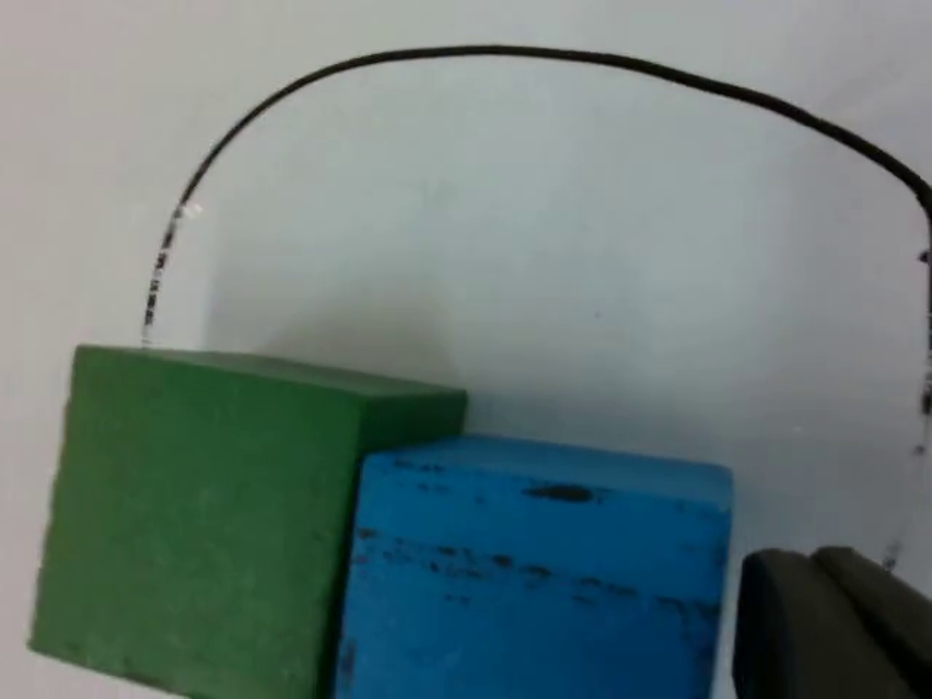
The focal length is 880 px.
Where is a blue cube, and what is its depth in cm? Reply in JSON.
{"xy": [522, 568], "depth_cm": 11.7}
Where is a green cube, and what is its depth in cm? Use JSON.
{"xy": [192, 574], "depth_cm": 13.1}
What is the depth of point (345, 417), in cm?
12.6
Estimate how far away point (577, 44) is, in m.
0.172
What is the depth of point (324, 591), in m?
0.125
